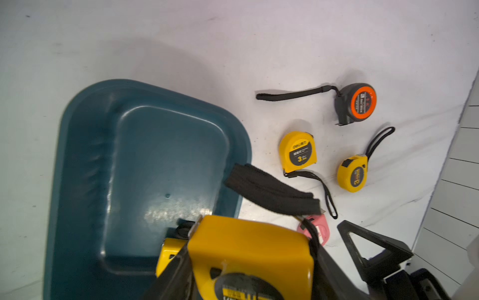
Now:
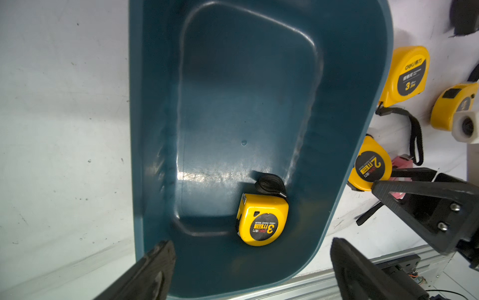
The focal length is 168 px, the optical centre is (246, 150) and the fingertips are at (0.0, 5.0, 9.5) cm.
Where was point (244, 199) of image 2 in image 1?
[163, 243]
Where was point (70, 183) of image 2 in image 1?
[14, 223]
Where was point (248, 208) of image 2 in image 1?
[164, 252]
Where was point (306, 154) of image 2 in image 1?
[220, 207]
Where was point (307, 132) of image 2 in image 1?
[221, 189]
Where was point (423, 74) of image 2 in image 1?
[311, 151]
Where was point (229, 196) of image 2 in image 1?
[153, 239]
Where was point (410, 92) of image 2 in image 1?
[304, 163]
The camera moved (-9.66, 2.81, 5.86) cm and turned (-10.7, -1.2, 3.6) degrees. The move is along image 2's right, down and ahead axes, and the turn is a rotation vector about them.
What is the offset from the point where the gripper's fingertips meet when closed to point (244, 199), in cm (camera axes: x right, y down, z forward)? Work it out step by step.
In image 1: (163, 243)
Lens distortion: small
Corrected for the turn = (163, 243) rotated by (10.7, 1.2, -3.6) degrees = (178, 209)
Shift in x = 178 − 244 = -66 px
Pixels from centre = 178 − 246 = -68 px
Depth = (focal length × move right − pixels from centre × move ahead) / shift = (168 × (-9.66) − (-68) × 5.86) / (-66) = (-1622.88 − (-398.48)) / (-66) = -1224.4 / (-66) = 18.6 cm
Right of the camera ≈ -0.2 cm
Down from the camera ≈ 5.0 cm
From the fingertips = (right, down, depth) − fingertips = (-0.2, 5.0, 18.6) − (0.0, 5.0, 9.5) = (-0.2, 0.0, 9.1) cm
Would closing now pinch that exact spot? no
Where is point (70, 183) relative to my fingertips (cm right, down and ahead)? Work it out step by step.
In image 1: (14, 223)
Lens distortion: small
Corrected for the turn = (14, 223) rotated by (10.7, 1.2, -3.6) degrees = (42, 199)
Shift in x = 42 − 70 = -28 px
Pixels from centre = 42 − 246 = -204 px
Depth = (focal length × move right − pixels from centre × move ahead) / shift = (168 × (-9.66) − (-204) × 5.86) / (-28) = (-1622.88 − (-1195.44)) / (-28) = -427.44 / (-28) = 15.3 cm
Right of the camera ≈ -16.0 cm
Down from the camera ≈ 2.9 cm
From the fingertips = (right, down, depth) − fingertips = (-16.0, 2.9, 15.3) − (0.0, 5.0, 9.5) = (-16.0, -2.1, 5.8) cm
Would closing now pinch that exact spot? no
